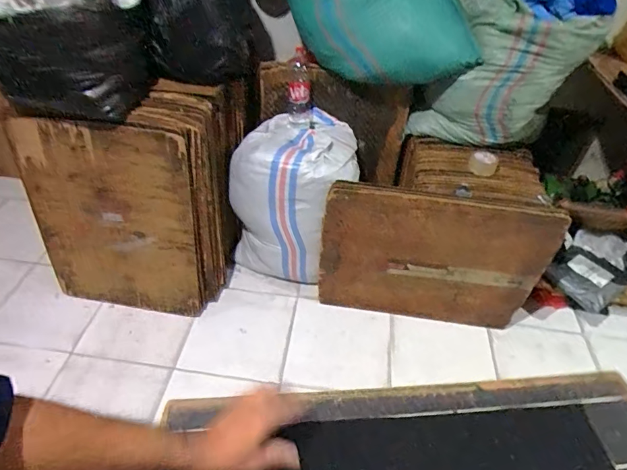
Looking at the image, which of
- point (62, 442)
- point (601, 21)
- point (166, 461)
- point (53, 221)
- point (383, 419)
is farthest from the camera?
point (53, 221)

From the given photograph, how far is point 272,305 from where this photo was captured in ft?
5.654

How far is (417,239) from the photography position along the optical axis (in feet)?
4.884

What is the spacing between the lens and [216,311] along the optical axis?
1697 mm

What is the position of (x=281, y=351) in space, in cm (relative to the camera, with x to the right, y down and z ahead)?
(-12.1, 44.2, 154.4)

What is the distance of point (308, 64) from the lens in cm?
156.1

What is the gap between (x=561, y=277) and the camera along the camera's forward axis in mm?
1713

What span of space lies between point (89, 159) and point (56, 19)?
44.9 cm

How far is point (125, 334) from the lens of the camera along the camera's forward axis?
5.434 feet

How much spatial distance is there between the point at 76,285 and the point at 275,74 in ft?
3.924

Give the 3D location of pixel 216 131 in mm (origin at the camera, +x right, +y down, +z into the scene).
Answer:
(-374, -400, 1581)

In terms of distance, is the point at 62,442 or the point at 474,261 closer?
the point at 62,442

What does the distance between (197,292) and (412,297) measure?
2.904ft

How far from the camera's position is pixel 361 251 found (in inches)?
62.26

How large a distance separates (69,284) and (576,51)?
2.132 metres

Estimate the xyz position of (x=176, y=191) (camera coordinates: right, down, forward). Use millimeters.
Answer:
(-466, -148, 1387)

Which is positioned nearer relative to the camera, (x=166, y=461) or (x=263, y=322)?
(x=166, y=461)

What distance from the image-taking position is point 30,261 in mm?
1849

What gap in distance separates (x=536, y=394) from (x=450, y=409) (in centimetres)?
15.6

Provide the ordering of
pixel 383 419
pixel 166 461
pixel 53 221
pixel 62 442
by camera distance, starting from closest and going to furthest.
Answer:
pixel 62 442 < pixel 166 461 < pixel 383 419 < pixel 53 221

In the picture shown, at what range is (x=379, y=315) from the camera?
5.841 ft

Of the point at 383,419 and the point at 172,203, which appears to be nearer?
the point at 383,419

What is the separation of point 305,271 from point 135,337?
734 millimetres
